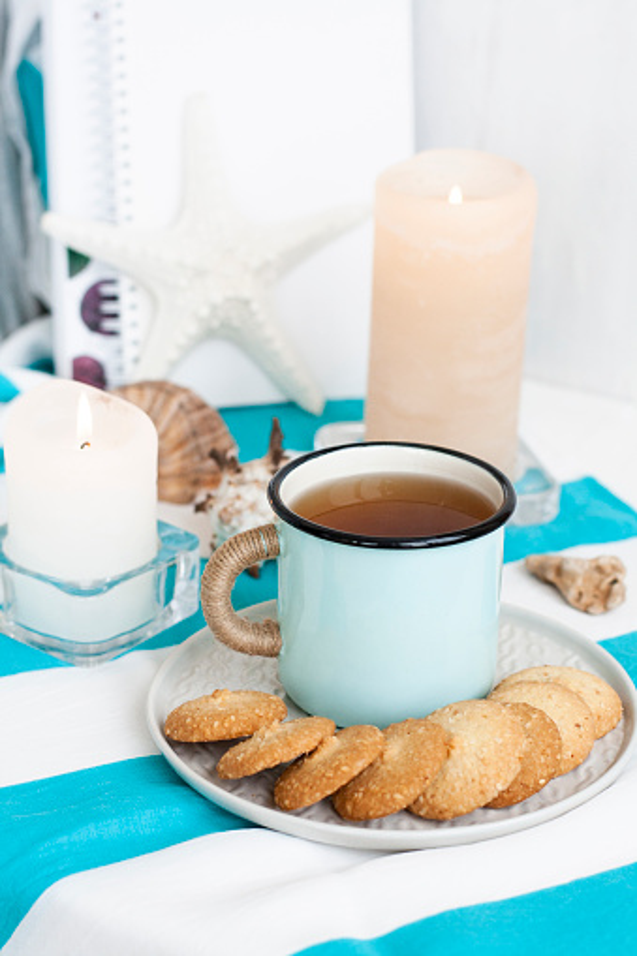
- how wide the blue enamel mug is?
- Roughly 9.5 cm.
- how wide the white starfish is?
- Roughly 16.2 cm.
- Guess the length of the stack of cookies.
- Roughly 14.8 cm.
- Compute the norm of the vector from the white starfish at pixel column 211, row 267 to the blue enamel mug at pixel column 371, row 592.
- Roughly 34.1 cm.
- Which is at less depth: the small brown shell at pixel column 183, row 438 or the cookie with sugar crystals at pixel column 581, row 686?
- The cookie with sugar crystals.
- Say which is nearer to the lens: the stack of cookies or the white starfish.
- The stack of cookies.
